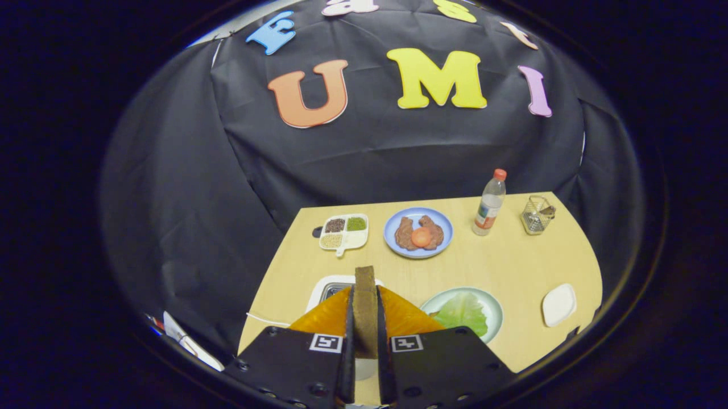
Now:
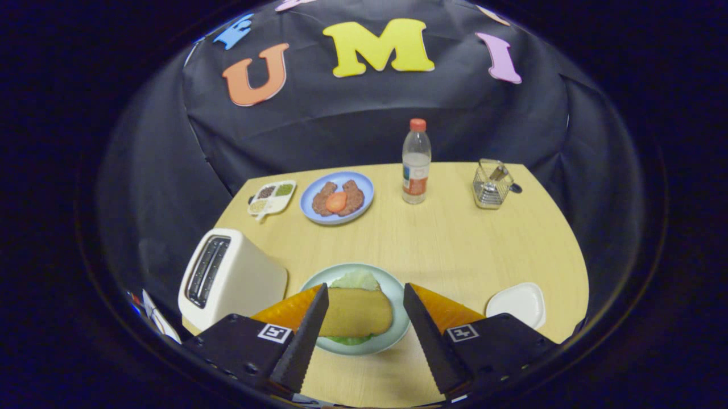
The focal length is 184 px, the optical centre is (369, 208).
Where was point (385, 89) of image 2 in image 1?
[445, 124]
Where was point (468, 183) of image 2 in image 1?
[518, 214]
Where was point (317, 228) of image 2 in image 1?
[406, 261]
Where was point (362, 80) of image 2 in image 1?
[424, 113]
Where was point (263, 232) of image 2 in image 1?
[347, 268]
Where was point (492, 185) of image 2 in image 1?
[537, 216]
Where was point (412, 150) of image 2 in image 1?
[491, 193]
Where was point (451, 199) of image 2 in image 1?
[507, 229]
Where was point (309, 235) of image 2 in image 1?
[402, 269]
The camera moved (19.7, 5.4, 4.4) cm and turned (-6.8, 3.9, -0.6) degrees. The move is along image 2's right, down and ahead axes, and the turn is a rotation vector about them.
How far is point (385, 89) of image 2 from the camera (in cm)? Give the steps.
Match in image 1: (445, 124)
Lens distortion: too large to triangulate
Depth by eye ~ 50.7 cm
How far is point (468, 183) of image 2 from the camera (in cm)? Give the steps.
Match in image 1: (518, 214)
Lens distortion: too large to triangulate
Depth by eye ~ 49.9 cm
